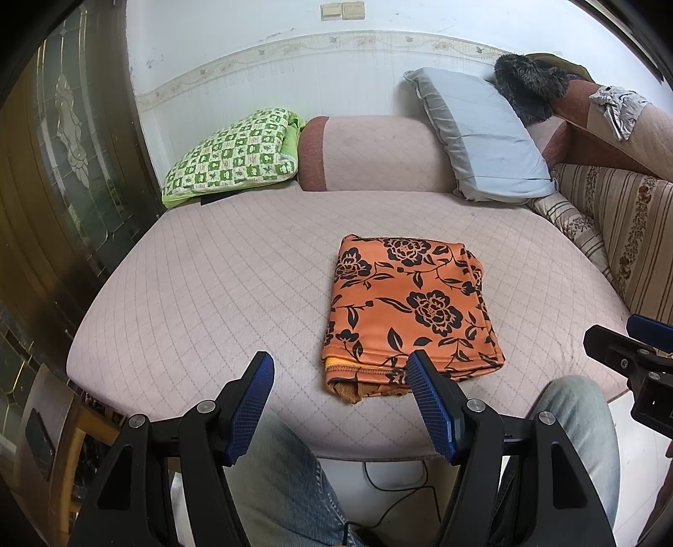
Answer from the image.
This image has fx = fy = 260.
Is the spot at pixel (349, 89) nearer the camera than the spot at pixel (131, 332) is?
nope

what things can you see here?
pillows, a folded cloth, a couch, gripper jaws, someone's legs

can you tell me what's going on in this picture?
someone in jeans is in front of a padded couch with pillows and a folded orange flowered cloth on it, with black gripper jaws in the foreground.

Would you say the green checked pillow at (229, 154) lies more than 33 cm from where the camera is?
yep

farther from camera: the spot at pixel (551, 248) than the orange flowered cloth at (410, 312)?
yep

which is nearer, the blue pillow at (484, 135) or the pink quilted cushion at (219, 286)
pink quilted cushion

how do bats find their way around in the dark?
many bats make high-pitched calls and listen for the echoes.

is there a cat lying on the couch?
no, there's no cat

